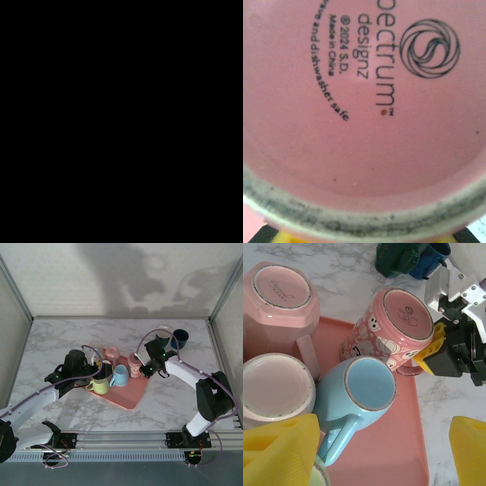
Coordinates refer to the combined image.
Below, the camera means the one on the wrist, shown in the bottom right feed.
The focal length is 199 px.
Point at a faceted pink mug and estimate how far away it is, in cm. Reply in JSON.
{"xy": [277, 298], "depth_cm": 16.8}
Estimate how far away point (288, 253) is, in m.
0.328
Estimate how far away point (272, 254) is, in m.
0.312
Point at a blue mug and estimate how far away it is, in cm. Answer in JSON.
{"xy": [368, 387], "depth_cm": 19.1}
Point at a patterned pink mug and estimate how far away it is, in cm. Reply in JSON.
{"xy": [388, 333], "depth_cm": 20.7}
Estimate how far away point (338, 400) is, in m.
0.184
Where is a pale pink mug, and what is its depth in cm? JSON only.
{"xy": [269, 387], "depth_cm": 14.7}
